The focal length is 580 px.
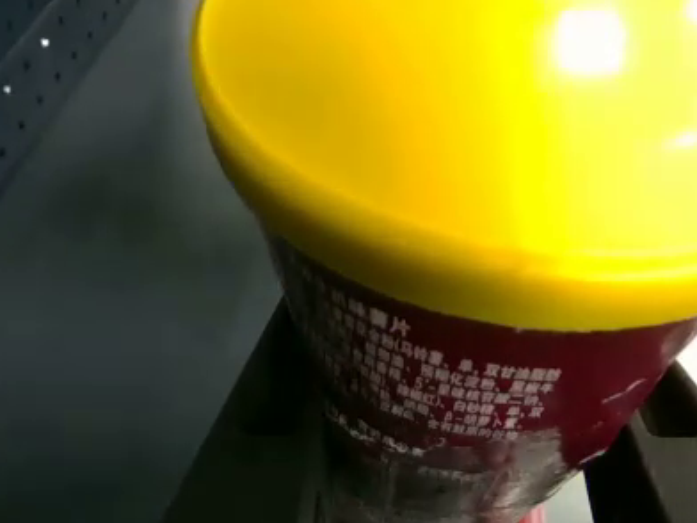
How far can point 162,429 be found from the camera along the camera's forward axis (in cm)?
25.3

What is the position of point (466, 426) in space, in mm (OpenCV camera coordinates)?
(13, 18, 63)

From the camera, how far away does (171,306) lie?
0.289 meters

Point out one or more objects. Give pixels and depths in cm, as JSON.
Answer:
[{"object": "can", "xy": [441, 397], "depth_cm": 5.9}, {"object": "grey shelf", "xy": [48, 345], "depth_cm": 27.7}]

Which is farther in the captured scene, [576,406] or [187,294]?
[187,294]

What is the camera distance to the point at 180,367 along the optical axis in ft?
0.887

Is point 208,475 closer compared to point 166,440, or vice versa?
point 208,475

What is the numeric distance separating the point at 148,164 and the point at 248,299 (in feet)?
0.376

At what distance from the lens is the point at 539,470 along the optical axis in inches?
2.91

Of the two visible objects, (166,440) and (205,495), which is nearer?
(205,495)

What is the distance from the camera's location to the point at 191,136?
365mm

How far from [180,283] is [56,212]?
0.288 feet

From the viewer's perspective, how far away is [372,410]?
0.222 ft

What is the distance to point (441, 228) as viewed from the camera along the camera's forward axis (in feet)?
0.146

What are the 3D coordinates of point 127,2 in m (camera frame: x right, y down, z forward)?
(-0.164, -0.193, 0.461)

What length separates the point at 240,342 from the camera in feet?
0.910

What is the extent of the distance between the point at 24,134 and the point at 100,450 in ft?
0.674
